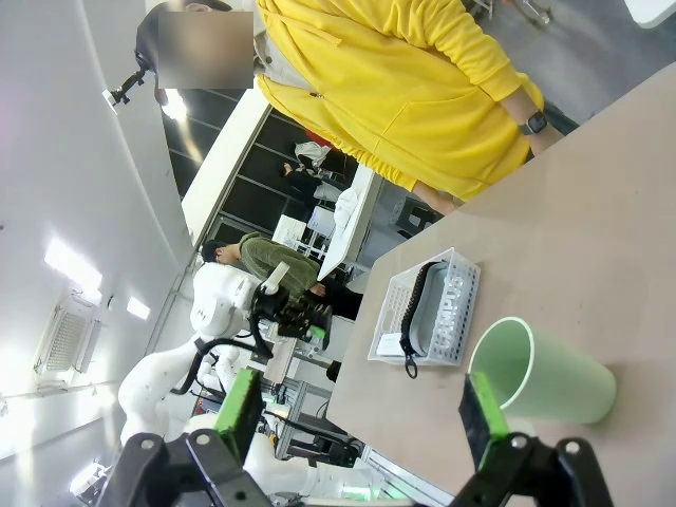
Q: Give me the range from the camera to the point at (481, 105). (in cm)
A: 70.6 centimeters
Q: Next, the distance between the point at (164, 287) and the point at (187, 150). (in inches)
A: 80.7 inches
